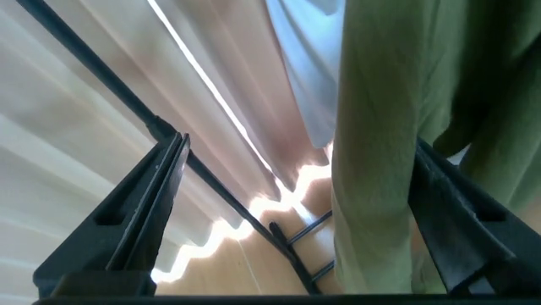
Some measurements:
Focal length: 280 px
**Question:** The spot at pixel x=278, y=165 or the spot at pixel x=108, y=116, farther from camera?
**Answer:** spot at pixel x=278, y=165

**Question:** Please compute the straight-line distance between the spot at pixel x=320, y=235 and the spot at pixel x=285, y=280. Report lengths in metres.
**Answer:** 0.212

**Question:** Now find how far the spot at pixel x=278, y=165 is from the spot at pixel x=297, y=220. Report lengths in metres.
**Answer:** 0.256

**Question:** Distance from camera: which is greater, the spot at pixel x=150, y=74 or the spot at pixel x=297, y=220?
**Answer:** spot at pixel x=297, y=220

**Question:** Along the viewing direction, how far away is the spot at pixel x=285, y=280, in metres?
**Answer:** 1.000

